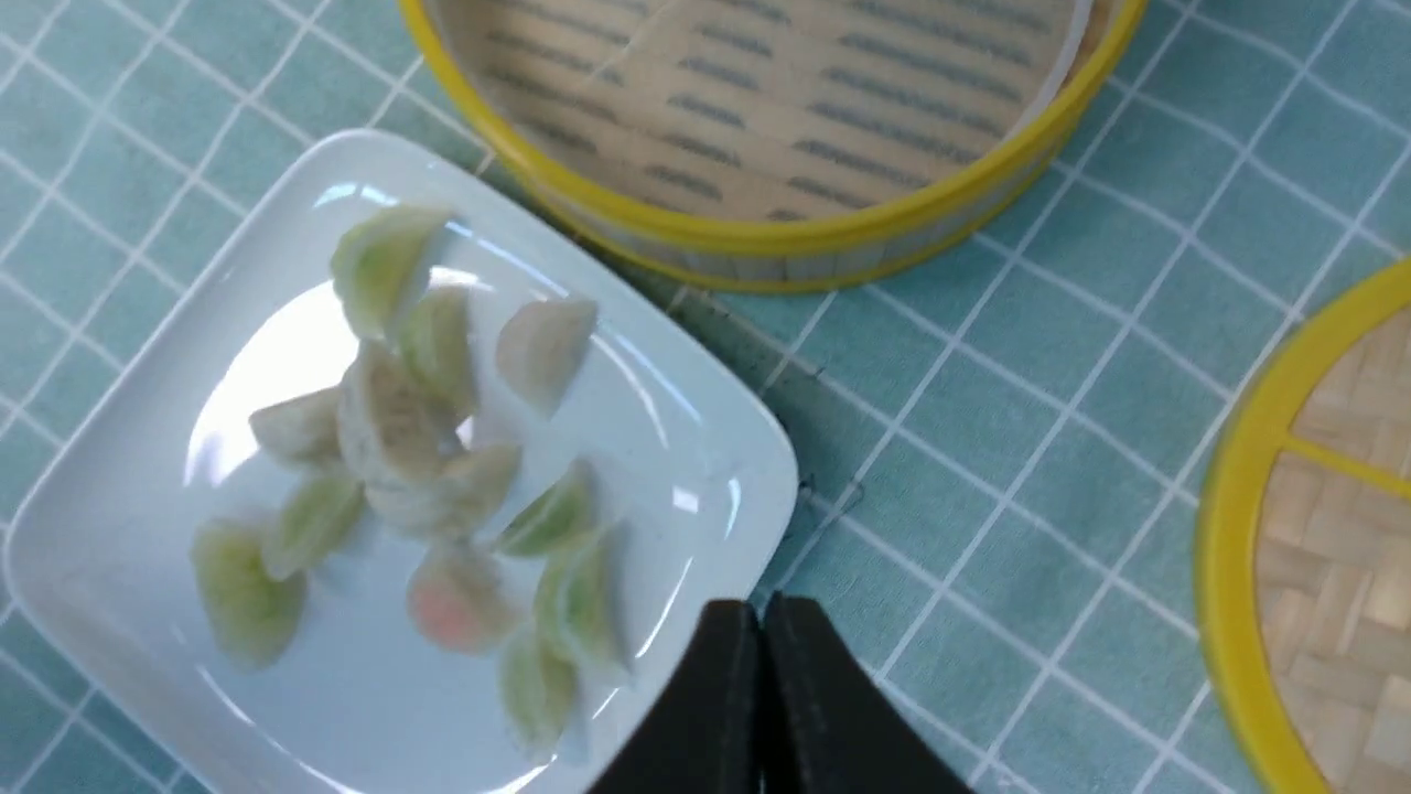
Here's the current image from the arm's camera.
Would turning the camera left swing it toward or away from the pale green dumpling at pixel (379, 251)? -> toward
After the wrist spins the camera 360 degrees about its viewing axis, where does the pale green dumpling appear, right or left? -> left
